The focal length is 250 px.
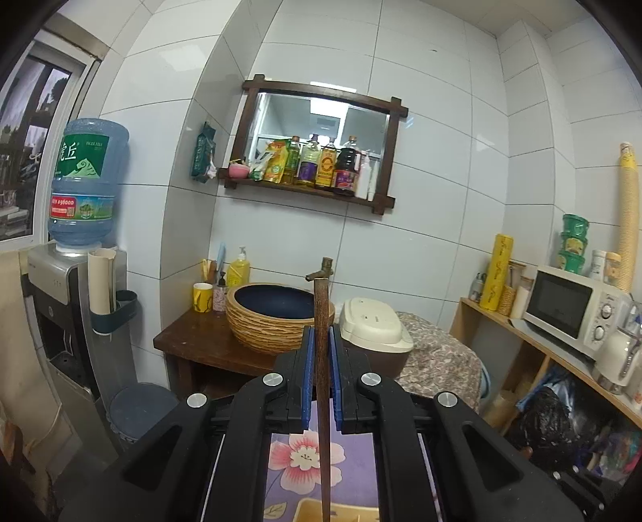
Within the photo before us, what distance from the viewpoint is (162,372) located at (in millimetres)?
729

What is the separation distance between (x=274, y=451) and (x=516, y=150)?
5.428 ft

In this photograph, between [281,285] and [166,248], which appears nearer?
[166,248]

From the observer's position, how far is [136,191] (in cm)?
60.6

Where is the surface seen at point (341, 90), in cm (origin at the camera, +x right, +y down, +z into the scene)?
(8.6, -79.8, 89.1)

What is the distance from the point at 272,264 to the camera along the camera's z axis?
107.6cm

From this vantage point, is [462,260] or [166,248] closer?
[166,248]

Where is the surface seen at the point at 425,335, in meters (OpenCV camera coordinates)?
(0.385, 0.246, 0.839)

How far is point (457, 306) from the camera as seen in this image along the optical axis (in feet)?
3.810

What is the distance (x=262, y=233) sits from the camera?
105.0cm

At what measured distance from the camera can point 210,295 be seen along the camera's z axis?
3.046 feet

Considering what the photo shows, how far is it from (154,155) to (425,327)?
1184 millimetres

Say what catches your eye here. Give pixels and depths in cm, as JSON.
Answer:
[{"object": "single dark wooden chopstick", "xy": [322, 361], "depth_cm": 11.2}]

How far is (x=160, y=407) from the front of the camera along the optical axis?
2.033 ft

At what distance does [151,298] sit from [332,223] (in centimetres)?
77.7

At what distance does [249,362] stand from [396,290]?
29.46 inches

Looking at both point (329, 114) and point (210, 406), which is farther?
point (329, 114)

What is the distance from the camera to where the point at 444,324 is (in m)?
1.178
